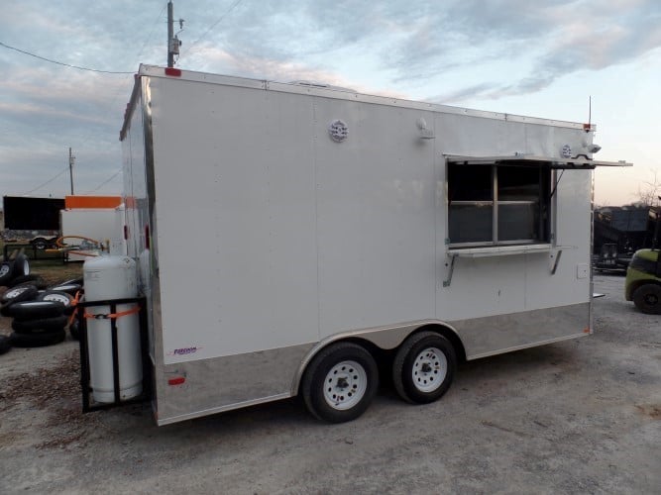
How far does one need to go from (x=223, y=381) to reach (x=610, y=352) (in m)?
5.62

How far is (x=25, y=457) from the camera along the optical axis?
3.86m

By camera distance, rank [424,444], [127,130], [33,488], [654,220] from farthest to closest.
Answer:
[654,220]
[127,130]
[424,444]
[33,488]

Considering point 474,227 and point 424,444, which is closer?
point 424,444

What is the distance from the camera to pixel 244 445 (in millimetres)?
4047

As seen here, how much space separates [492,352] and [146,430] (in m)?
3.65

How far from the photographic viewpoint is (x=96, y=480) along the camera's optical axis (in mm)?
3510

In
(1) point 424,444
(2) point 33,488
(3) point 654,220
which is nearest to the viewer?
(2) point 33,488

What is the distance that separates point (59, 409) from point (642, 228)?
18.0m

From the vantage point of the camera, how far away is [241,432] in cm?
429

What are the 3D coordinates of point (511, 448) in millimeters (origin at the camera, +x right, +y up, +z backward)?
(1517, -1687, -3947)

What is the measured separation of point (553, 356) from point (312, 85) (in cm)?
492

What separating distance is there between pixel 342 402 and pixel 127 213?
3.51 metres

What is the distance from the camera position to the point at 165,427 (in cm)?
441

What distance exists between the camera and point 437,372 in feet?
16.3

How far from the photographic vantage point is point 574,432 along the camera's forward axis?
4.24m

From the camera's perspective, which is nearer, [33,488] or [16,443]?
[33,488]

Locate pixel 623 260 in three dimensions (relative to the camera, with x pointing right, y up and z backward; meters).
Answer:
(9.45, -0.43, -15.21)

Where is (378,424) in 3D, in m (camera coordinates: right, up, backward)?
(0.44, -1.65, -4.40)

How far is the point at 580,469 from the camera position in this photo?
3.62 meters

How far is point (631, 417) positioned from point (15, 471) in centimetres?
542

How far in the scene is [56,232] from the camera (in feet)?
87.7

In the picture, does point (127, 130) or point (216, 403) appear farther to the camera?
point (127, 130)
